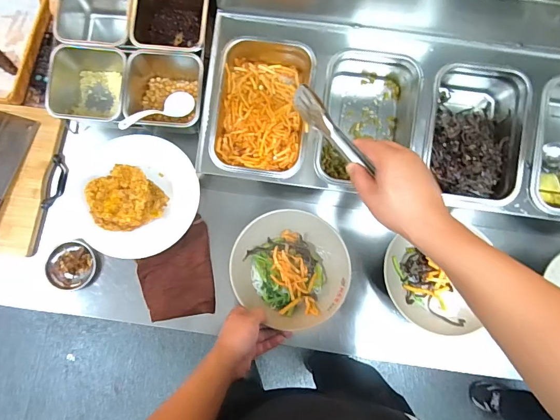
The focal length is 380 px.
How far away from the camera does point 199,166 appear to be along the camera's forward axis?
26.36 inches

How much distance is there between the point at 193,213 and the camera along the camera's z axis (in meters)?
0.702

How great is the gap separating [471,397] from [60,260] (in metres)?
1.597

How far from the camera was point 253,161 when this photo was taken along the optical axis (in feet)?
2.217

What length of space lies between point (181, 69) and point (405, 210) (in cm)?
54.5

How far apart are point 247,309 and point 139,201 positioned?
0.271 m

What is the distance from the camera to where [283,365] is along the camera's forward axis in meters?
1.490

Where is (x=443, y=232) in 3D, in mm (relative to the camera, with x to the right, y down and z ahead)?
(174, 24, 418)

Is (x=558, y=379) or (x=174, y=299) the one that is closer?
(x=558, y=379)

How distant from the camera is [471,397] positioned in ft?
5.107

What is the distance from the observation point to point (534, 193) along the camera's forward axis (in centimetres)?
69.5

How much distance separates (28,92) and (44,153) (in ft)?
0.465

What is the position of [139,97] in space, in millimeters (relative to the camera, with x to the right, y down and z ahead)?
(-279, -221, 722)

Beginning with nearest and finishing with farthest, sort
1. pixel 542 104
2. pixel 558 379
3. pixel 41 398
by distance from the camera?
1. pixel 558 379
2. pixel 542 104
3. pixel 41 398

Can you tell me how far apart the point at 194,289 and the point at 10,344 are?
117.9cm

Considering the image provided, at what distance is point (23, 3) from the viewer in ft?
2.512

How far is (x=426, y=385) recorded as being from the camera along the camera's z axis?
1566 millimetres

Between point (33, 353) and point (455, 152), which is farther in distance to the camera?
point (33, 353)

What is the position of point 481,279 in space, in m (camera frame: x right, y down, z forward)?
(0.198, 0.069, 0.388)

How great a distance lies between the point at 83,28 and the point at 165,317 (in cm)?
59.0

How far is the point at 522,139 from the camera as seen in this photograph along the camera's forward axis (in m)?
0.687

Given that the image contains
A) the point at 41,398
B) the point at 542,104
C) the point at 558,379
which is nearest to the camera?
the point at 558,379

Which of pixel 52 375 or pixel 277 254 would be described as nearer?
pixel 277 254
